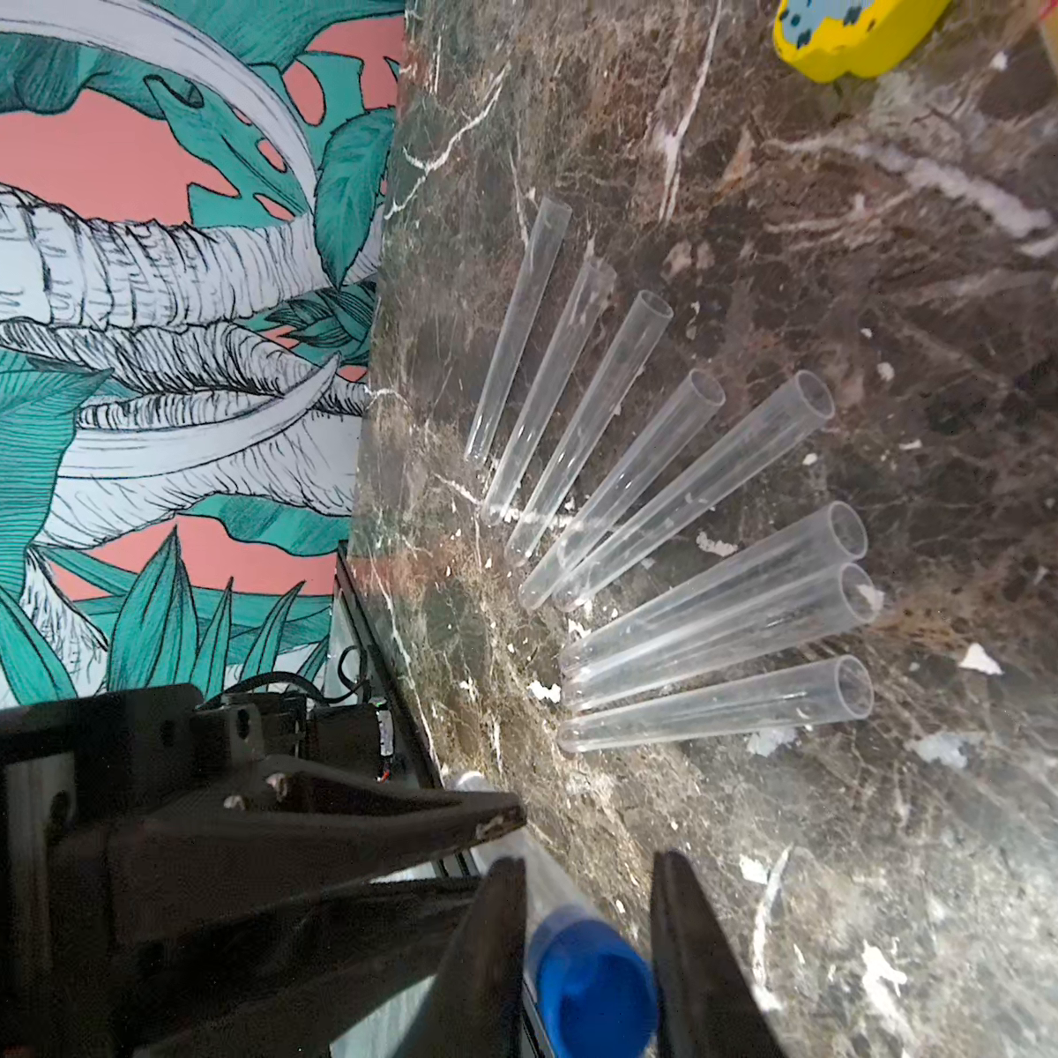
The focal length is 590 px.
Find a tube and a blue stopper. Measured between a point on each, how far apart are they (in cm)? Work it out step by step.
Tube: pixel (554, 214), depth ≈ 29.3 cm
Blue stopper: pixel (595, 986), depth ≈ 8.1 cm
Gap across the image ≈ 20.9 cm
Depth gap = 29.3 − 8.1 = 21.2 cm
Total distance = √(gap across the image² + depth gap²) = √(20.9² + 21.2²) = 29.8 cm
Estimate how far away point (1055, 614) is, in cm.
12.3
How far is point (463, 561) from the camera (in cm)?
39.9
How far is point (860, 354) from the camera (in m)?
0.16
